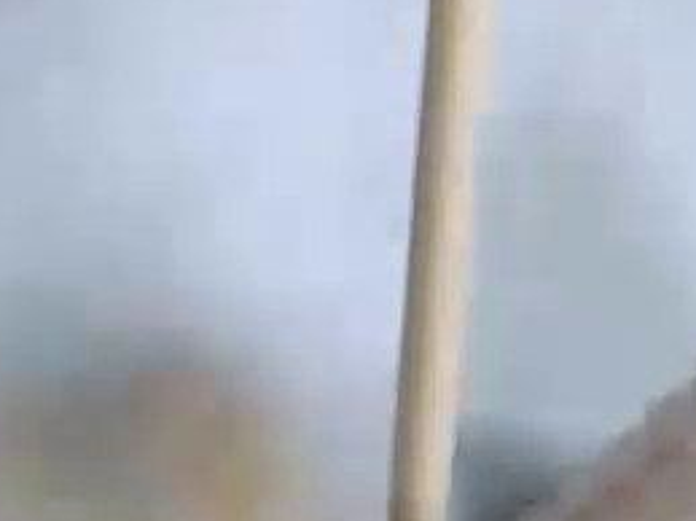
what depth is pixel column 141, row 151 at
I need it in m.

About 0.32 m

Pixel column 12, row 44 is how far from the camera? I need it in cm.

About 32 cm

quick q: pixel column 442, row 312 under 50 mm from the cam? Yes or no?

No

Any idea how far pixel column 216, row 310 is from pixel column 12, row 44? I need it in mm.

About 83 mm

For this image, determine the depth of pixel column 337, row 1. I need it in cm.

About 36 cm

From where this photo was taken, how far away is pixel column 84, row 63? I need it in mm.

About 324 mm

